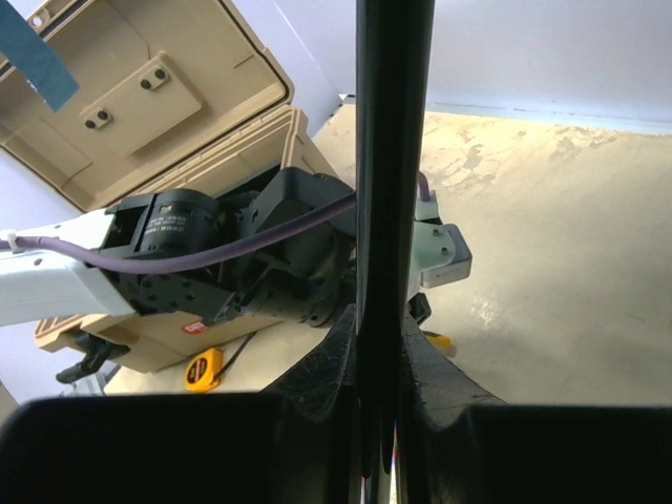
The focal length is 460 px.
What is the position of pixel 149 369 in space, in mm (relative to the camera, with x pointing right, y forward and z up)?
(-290, 745, -184)

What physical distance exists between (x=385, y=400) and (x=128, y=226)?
27.5 cm

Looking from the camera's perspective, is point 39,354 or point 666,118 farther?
point 39,354

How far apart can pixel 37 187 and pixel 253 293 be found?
63.9cm

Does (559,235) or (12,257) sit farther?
(559,235)

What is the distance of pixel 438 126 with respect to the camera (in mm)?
717

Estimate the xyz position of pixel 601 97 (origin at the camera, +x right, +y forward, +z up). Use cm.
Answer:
(32.5, 52.6, 19.0)

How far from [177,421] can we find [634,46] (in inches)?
22.74

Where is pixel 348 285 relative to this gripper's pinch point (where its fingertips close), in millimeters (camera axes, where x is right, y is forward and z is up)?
(-4, 217, 2)

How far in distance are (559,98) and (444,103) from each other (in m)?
0.21

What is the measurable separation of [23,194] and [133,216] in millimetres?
580

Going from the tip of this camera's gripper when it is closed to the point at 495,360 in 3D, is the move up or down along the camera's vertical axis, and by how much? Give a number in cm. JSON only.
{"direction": "down", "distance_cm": 8.0}

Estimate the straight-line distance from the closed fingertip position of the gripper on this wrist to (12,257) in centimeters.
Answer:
28.9

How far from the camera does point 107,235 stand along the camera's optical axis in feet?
1.03

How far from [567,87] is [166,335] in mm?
634

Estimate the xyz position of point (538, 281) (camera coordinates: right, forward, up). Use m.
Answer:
(0.212, 0.458, -0.031)

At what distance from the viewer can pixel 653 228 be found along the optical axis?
0.42m

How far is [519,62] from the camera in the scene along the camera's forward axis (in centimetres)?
58.0

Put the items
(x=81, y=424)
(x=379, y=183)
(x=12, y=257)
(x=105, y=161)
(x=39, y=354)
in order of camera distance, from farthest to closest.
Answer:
(x=39, y=354) > (x=105, y=161) > (x=12, y=257) > (x=379, y=183) > (x=81, y=424)

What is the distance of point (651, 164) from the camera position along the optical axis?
0.46 metres

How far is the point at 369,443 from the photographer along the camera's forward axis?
0.329 ft

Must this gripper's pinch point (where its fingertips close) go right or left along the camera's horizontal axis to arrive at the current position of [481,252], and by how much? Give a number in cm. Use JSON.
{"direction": "right", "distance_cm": 15.8}

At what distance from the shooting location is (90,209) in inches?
31.96

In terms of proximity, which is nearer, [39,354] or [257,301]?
[257,301]

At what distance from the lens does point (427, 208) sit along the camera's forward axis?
363 millimetres

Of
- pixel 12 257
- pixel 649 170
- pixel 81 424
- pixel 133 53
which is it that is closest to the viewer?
pixel 81 424

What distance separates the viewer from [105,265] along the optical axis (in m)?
0.30
